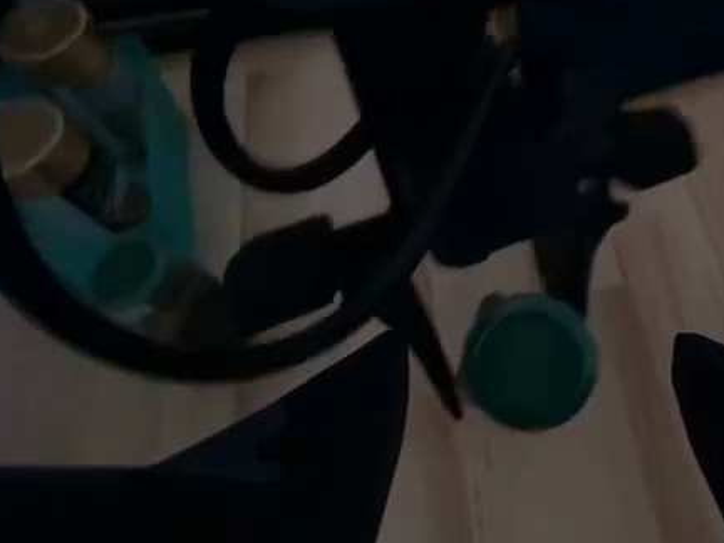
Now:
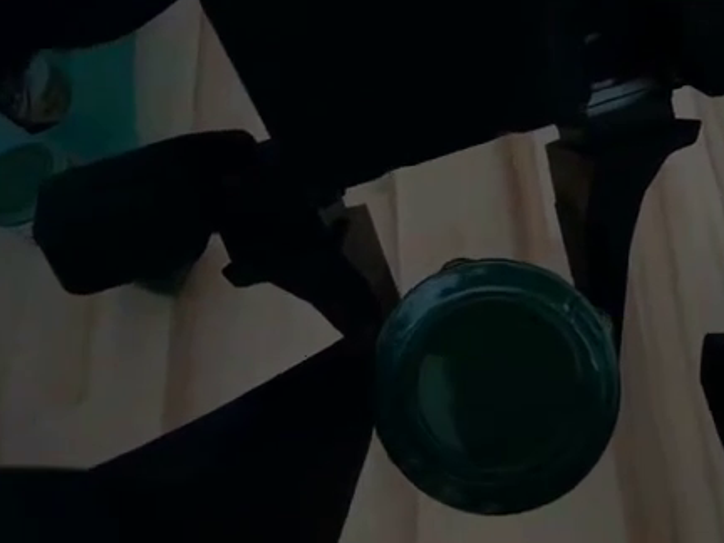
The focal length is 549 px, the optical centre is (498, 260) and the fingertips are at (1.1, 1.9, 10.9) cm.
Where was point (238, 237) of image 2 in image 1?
[354, 289]
